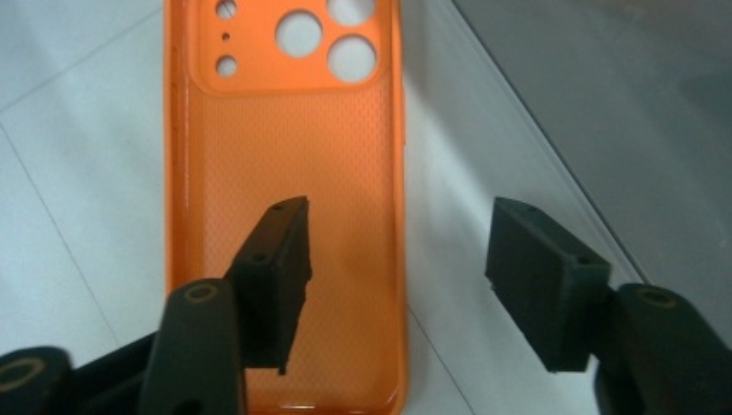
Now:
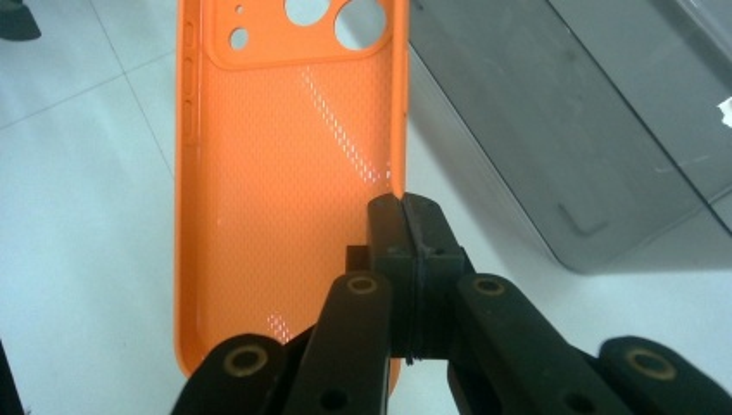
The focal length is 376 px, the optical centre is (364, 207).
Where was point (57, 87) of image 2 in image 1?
out of view
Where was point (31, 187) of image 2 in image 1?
out of view
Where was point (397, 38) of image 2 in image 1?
moved
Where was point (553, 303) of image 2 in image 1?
out of view
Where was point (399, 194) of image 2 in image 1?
moved
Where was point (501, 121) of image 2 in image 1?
[642, 171]
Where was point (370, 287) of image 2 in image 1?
on the gripper
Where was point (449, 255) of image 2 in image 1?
on the gripper
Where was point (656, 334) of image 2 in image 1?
out of view
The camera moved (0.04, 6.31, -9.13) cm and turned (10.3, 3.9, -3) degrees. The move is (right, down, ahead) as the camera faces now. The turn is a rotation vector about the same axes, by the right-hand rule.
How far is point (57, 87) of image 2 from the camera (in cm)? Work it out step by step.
Same point in image 1: out of view, so can't triangulate
Depth by eye: about 21.7 cm
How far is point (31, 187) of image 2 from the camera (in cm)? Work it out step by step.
Same point in image 1: out of view, so can't triangulate
Depth by eye: about 20.5 cm
